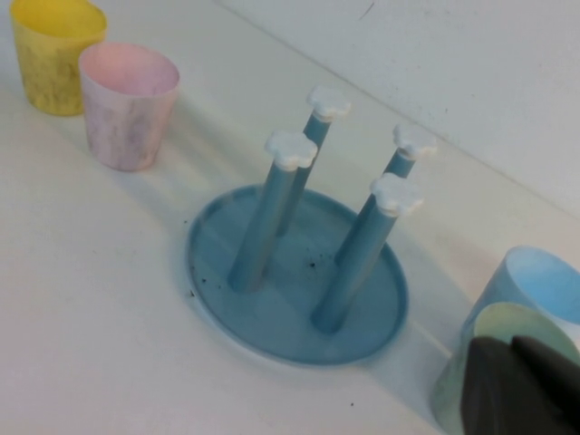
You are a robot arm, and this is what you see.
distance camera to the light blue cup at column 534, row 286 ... 42 cm
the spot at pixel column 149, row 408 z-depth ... 34 cm
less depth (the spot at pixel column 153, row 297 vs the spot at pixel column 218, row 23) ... The spot at pixel column 153, row 297
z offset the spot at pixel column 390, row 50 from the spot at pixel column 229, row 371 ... 29 cm
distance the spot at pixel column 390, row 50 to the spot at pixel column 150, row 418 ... 50 cm
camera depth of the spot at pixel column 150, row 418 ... 34 cm
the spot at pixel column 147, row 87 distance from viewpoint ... 47 cm
